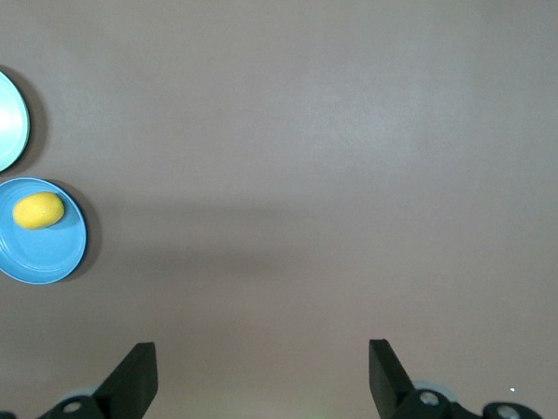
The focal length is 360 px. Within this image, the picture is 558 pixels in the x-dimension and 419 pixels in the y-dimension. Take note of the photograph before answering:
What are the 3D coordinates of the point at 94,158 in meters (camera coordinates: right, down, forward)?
(-0.331, -0.092, 0.655)

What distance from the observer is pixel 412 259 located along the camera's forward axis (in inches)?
25.14

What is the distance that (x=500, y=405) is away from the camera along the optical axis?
3.87 inches

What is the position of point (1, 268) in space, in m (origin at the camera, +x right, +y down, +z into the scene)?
(-0.517, 0.110, 0.678)

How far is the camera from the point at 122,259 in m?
0.684

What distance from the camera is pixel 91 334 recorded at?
0.715 meters

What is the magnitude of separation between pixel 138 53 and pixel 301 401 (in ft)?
2.319

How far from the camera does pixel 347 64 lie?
0.597 m

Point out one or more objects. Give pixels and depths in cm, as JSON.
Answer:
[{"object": "blue plate", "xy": [43, 255], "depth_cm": 68.9}, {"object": "lemon", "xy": [39, 212], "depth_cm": 62.2}]

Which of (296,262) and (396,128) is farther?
(296,262)

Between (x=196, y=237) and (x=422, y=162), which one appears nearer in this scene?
(x=422, y=162)

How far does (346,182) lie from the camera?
0.627 metres

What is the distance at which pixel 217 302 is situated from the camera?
0.681 metres

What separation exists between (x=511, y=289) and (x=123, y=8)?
832 millimetres

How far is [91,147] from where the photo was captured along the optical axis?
65.3cm

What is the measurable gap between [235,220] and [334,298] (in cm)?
23.0

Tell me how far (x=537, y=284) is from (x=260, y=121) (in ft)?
1.865
